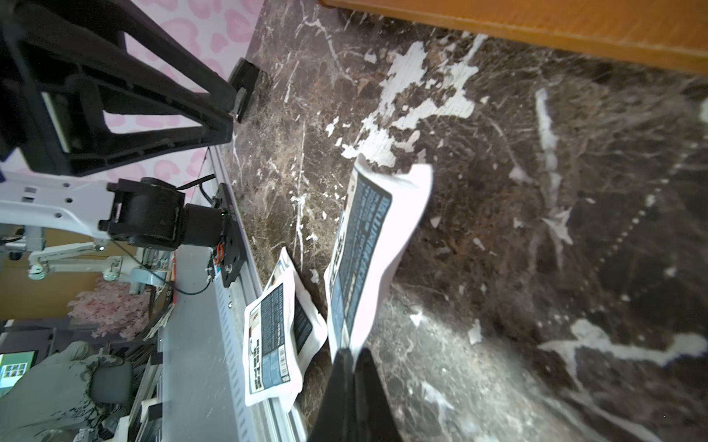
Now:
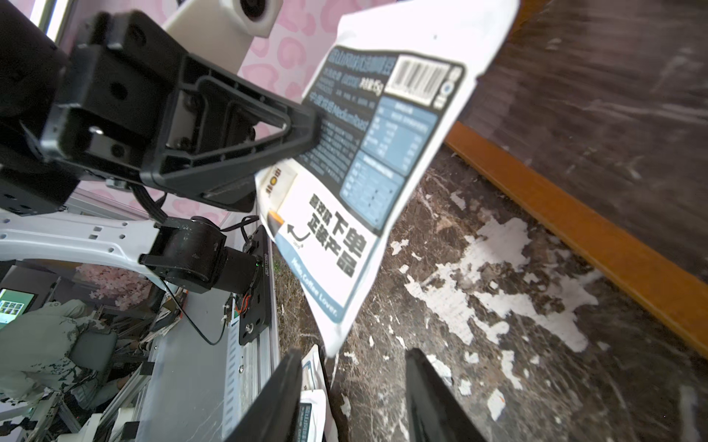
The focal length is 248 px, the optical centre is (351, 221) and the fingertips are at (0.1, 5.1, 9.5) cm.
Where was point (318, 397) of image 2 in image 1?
[287, 274]
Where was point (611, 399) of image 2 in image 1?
[493, 135]
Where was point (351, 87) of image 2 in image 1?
out of view
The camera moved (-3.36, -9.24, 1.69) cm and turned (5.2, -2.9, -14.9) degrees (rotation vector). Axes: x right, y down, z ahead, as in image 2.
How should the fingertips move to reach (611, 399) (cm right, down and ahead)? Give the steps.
Same point in image 1: (493, 135)
Lens distortion: small, but non-square pixels can throw off triangulation
Depth ≈ 12.3 cm
Right of the camera ≈ 12.9 cm
Down from the camera ≈ 8.3 cm
Offset = (right, down, depth) − fingertips = (12.9, 8.3, 12.3) − (0.1, 5.1, 9.5) = (12.8, 3.2, 2.8) cm
Would the fingertips close on that exact spot? no
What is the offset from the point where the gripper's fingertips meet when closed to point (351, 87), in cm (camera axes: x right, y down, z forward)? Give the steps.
Same point in image 1: out of view, so can't triangulate
Depth ≈ 10.2 cm
Right of the camera ≈ 0.0 cm
Down from the camera ≈ -5.1 cm
Offset = (right, down, depth) − fingertips = (0.0, -5.1, 10.2) − (0.1, 5.1, 9.5) = (-0.1, -10.2, 0.7) cm
Would the fingertips close on that exact spot? no
